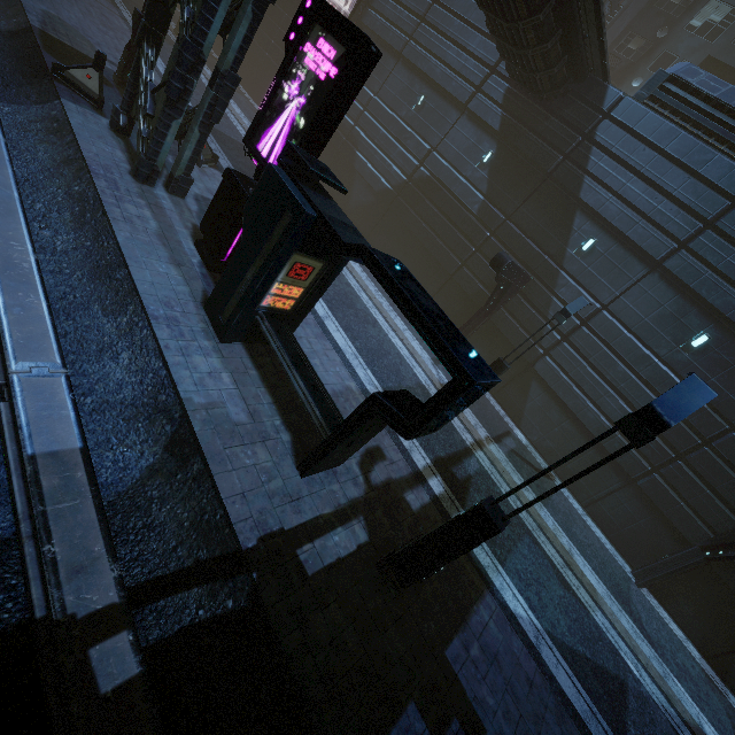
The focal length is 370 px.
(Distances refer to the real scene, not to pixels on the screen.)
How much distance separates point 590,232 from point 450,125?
9.36 metres

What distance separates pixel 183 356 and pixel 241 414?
5.16 feet

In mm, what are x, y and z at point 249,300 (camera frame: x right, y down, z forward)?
(-2370, -1353, 7398)

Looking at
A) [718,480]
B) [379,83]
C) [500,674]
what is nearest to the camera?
[500,674]

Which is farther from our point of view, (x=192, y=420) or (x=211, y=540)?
(x=192, y=420)

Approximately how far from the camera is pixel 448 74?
19062 mm

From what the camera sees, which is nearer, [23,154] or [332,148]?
[23,154]

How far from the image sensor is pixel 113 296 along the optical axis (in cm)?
752

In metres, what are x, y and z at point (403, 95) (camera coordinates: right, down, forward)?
(2.06, -15.44, 20.89)

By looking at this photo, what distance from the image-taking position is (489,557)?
9.06 m

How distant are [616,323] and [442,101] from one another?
14.5m

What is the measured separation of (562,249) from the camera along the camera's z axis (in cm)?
1611

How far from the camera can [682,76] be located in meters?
14.0

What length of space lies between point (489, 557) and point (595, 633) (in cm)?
402

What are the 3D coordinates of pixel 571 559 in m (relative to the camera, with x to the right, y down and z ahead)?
(6.51, 6.14, 11.73)

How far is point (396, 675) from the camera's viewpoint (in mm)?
5574

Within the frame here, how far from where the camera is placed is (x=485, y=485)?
448 inches

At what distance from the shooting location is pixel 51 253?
7.84 metres

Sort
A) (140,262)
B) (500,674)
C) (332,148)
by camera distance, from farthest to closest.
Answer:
1. (332,148)
2. (140,262)
3. (500,674)

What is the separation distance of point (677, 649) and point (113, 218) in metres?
21.1

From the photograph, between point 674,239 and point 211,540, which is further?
point 674,239

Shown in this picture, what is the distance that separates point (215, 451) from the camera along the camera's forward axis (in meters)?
6.12

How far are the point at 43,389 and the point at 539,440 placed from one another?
56.2 ft
